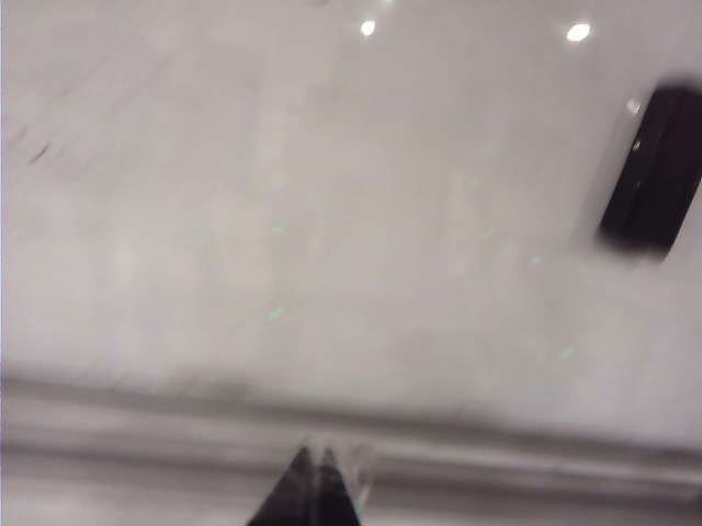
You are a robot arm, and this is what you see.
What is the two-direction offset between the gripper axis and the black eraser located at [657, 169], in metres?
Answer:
0.237 to the right, 0.044 down
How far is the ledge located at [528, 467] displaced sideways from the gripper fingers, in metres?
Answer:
0.152 to the right
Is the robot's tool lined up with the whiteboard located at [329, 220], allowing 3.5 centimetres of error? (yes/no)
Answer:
No
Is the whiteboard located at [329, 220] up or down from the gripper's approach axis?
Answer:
down
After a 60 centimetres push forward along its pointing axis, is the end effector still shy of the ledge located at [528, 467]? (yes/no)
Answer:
No
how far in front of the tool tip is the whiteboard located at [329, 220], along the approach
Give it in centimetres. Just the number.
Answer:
28.3
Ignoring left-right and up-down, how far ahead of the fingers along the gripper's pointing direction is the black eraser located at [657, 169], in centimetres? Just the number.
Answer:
31.3
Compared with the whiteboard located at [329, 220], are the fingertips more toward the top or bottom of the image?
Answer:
Bottom
